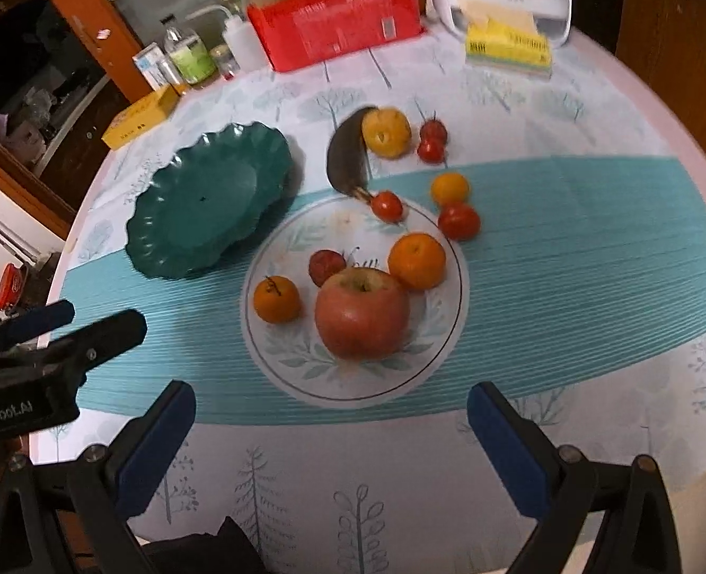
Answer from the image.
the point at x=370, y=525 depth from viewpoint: 19 cm
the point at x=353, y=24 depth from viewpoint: 41 cm
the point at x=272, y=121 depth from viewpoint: 42 cm
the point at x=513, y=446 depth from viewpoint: 8 cm
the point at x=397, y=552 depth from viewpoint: 18 cm
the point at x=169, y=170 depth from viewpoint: 39 cm
